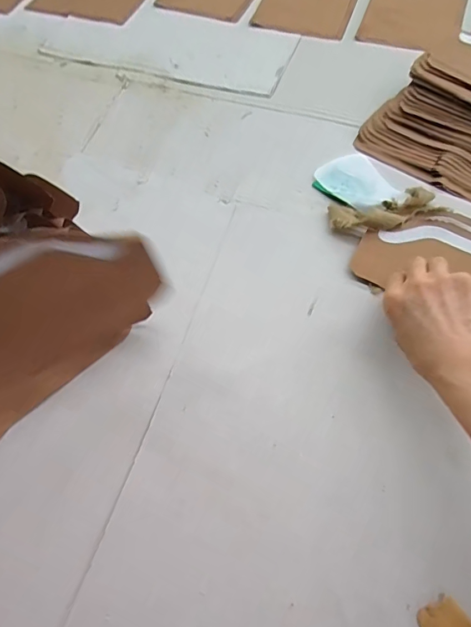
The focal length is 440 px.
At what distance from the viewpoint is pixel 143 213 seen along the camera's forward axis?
0.516 metres

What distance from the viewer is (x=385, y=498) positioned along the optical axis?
1.095 feet

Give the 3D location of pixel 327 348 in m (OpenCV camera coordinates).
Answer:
(0.087, 0.035, 0.412)

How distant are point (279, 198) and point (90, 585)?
0.431 meters

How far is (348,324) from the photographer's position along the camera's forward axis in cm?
42.7

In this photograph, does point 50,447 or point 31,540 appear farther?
point 50,447

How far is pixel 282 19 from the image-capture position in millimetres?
748

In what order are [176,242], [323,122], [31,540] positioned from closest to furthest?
[31,540] < [176,242] < [323,122]

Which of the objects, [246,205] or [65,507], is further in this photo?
[246,205]

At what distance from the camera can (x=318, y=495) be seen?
0.338 m

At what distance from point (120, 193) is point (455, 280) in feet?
1.240

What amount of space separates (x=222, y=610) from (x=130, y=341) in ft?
0.805

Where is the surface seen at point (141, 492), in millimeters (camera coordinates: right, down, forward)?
(-77, 146, 345)

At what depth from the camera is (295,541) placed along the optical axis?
0.320 metres

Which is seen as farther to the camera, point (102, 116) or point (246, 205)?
point (102, 116)

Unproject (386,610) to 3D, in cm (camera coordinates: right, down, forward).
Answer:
(10.8, 21.3, 29.0)

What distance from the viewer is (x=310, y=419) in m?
0.374

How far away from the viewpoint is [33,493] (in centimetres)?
34.8

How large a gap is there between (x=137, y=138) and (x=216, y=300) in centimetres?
27.6

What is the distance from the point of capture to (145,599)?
30.4cm

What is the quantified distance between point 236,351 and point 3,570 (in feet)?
0.847

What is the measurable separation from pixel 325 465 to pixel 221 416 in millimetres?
98

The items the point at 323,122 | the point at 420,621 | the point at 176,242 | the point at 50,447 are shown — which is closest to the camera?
the point at 420,621
